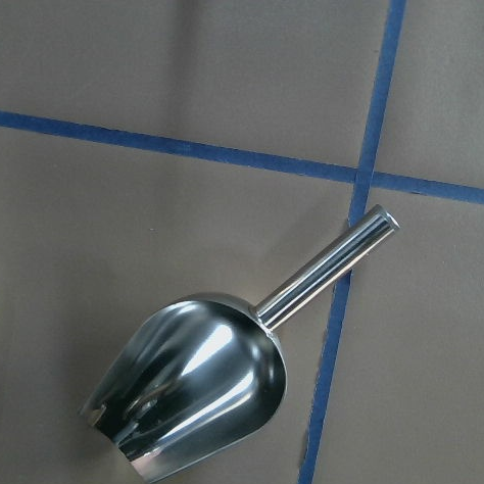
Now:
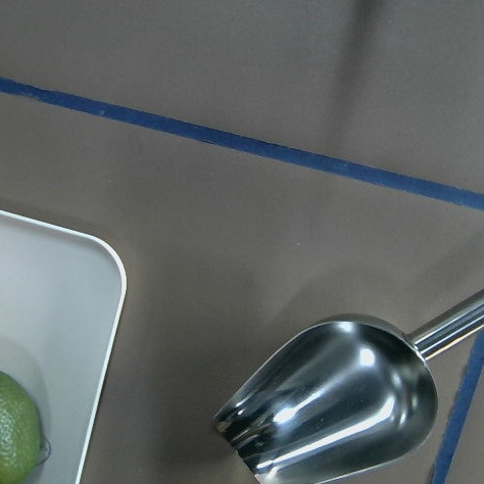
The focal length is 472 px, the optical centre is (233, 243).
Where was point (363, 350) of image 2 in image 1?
[219, 326]
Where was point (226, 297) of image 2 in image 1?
[86, 290]
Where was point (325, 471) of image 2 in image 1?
[196, 450]
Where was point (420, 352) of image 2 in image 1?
[264, 324]
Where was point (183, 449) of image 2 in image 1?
[62, 449]
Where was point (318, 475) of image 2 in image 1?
[190, 455]
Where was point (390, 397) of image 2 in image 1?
[251, 369]
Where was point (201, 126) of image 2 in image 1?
[39, 117]
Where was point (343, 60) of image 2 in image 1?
[175, 40]
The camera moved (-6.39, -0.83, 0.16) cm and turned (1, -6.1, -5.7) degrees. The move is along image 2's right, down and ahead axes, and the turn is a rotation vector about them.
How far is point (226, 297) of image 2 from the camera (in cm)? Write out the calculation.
Match in image 1: (86, 290)
Lens distortion: small
With the camera's turn undone = (86, 290) rotated by (-1, 6.1, 5.7) degrees = (135, 285)
Parallax in x = 135 - 226 = -91 px
Pixels from centre = 135 - 233 = -98 px
Depth = (focal length * move right - pixels from centre * move ahead) / parallax = (472 * (-6.39) - (-98) * 0.16) / (-91) = (-3016.08 - (-15.68)) / (-91) = -3000.4 / (-91) = 33.0 cm
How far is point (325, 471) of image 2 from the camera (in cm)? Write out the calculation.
Match in image 1: (196, 450)
Lens distortion: small
With the camera's turn undone = (196, 450) rotated by (-1, 6.1, 5.7) degrees = (225, 457)
Parallax in x = 225 - 325 = -100 px
Pixels from centre = 225 - 233 = -8 px
Depth = (focal length * move right - pixels from centre * move ahead) / parallax = (472 * (-6.39) - (-8) * 0.16) / (-100) = (-3016.08 - (-1.28)) / (-100) = -3014.8 / (-100) = 30.1 cm
